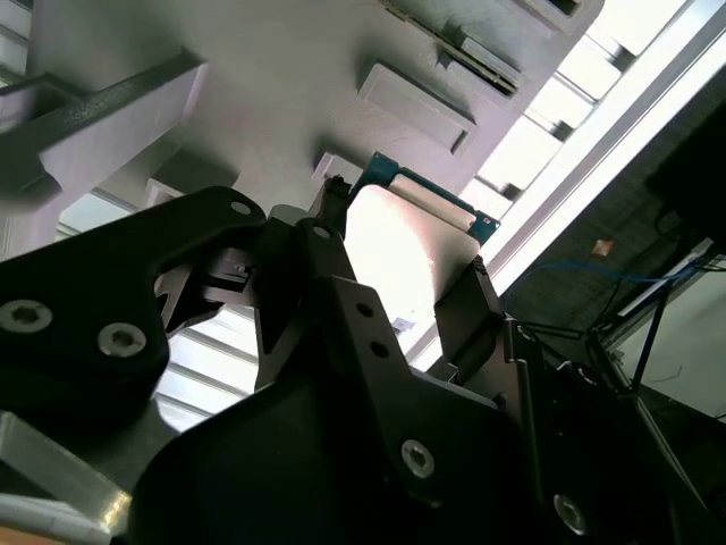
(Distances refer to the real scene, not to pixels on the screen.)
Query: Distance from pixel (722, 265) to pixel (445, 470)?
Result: 49.6 inches
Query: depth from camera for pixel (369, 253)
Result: 5.6 inches
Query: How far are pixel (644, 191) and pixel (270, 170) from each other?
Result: 45.7 inches
